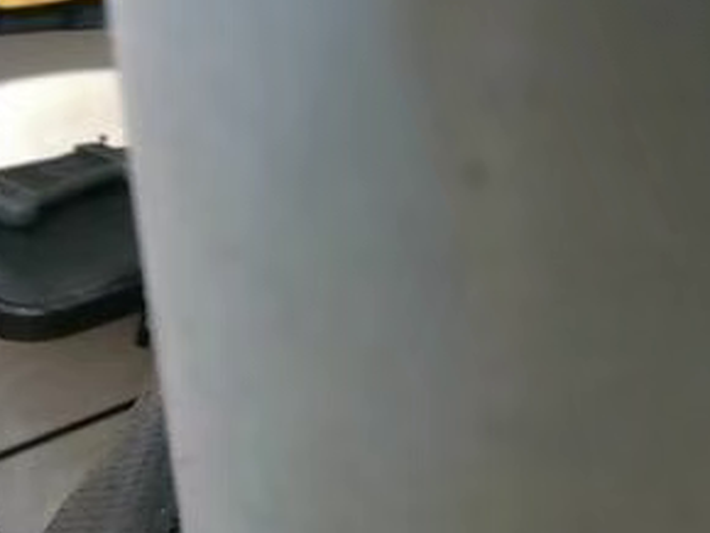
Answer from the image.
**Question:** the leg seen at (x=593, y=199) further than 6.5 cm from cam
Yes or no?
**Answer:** No

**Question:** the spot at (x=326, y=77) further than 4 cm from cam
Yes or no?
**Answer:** Yes

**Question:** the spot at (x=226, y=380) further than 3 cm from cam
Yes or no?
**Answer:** Yes

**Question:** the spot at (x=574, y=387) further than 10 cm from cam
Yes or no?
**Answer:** No

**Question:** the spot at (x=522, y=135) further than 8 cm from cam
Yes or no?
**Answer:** No

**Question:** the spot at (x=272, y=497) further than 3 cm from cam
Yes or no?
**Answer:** Yes

